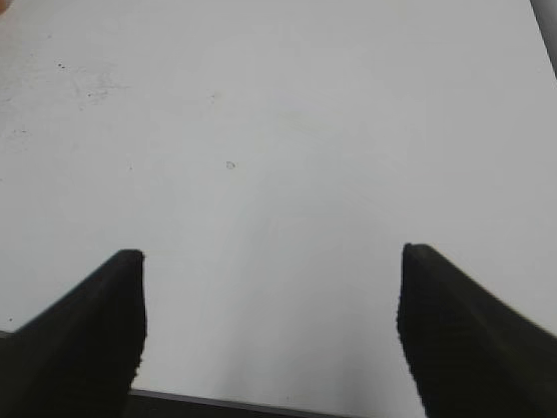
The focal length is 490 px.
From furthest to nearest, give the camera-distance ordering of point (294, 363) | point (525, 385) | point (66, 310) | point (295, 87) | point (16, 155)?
point (295, 87) → point (16, 155) → point (294, 363) → point (66, 310) → point (525, 385)

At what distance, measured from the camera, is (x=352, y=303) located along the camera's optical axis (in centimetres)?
36.1

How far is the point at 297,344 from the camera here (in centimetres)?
34.1

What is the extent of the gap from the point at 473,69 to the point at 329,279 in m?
0.306

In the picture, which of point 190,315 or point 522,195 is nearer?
point 190,315

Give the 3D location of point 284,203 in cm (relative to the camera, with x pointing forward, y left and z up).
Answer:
(40.5, -0.5, 0.4)

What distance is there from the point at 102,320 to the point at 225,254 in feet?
0.925

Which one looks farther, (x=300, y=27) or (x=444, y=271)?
(x=300, y=27)

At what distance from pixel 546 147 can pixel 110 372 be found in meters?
0.472

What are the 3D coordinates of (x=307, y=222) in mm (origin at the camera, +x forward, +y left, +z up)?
(397, -23, -10)

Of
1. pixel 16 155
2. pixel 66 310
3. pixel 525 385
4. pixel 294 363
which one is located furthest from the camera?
pixel 16 155

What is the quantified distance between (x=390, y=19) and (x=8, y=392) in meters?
0.577

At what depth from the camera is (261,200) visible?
1.327ft

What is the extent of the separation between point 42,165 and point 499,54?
479 mm

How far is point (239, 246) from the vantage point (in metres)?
0.380

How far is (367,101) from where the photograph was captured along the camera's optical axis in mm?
482

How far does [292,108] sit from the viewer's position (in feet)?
1.535

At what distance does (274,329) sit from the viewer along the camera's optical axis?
346 millimetres

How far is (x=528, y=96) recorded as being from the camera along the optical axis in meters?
0.505

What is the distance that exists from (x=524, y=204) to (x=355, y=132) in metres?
0.158

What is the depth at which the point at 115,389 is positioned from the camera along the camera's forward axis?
10.2cm

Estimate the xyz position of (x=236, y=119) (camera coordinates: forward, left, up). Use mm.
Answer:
(453, 39, 83)

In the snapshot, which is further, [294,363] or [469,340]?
[294,363]
